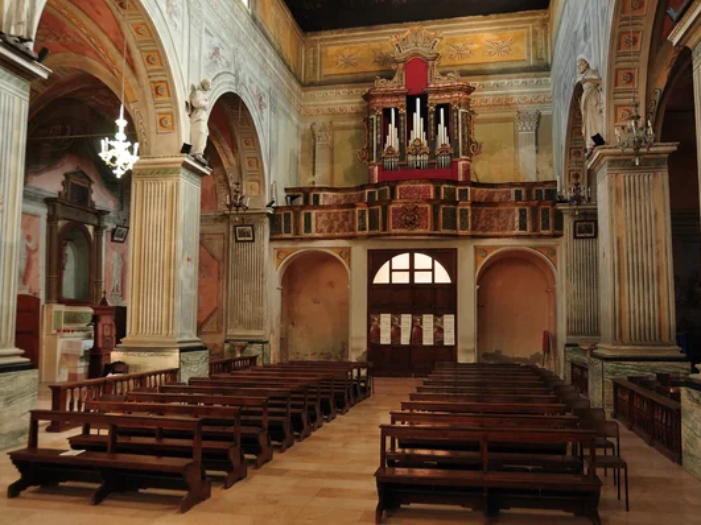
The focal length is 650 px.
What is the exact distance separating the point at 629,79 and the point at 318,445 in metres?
7.29

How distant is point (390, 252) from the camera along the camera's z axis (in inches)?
667

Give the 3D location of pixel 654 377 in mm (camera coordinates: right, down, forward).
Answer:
(4441, 1690, 9414)

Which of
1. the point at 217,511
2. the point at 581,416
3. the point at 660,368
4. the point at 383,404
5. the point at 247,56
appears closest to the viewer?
the point at 217,511

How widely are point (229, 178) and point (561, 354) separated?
30.8 ft

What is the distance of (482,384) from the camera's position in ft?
29.0

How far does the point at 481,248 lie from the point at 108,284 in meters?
10.5

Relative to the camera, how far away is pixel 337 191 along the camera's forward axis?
17.2 meters

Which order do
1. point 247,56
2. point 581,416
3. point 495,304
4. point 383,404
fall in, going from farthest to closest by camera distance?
point 495,304 → point 247,56 → point 383,404 → point 581,416

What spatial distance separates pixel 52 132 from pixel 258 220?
5.55m

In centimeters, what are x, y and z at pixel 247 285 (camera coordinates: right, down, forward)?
(-265, 59, 1663)

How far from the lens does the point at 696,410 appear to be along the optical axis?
5903mm

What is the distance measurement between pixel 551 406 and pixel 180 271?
7.26 meters

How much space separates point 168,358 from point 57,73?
7.12m

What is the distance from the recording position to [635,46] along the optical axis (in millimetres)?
9719

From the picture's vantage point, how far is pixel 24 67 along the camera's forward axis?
714cm

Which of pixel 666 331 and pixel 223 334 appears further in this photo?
pixel 223 334

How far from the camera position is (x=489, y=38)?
1882cm

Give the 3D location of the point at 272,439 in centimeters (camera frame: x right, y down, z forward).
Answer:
(-93, 213, 776)

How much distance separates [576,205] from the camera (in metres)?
14.9

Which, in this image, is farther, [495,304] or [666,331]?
[495,304]

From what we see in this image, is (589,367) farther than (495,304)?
No

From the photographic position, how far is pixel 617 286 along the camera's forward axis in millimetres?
9877
